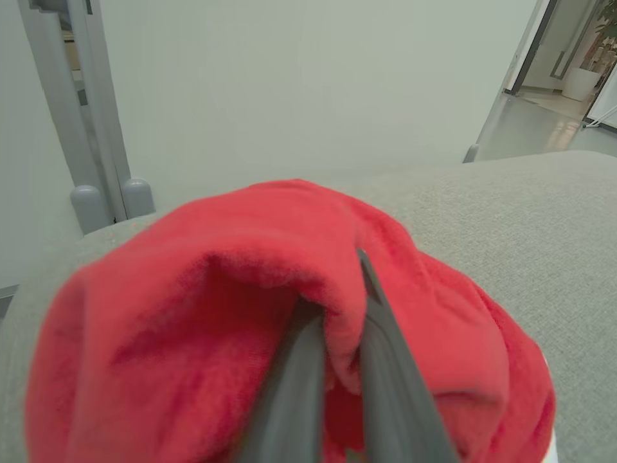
- camera proximity pixel 76,252 vs pixel 200,47: Pixel 76,252
- point-to-point distance the seat seen at 595,257–pixel 134,110: 555 mm
- the seat seen at 595,257-to-pixel 577,199 depth gap: 97 mm
- pixel 134,110 z distance from camera: 443 mm
- pixel 544,166 depth (from camera): 420 mm
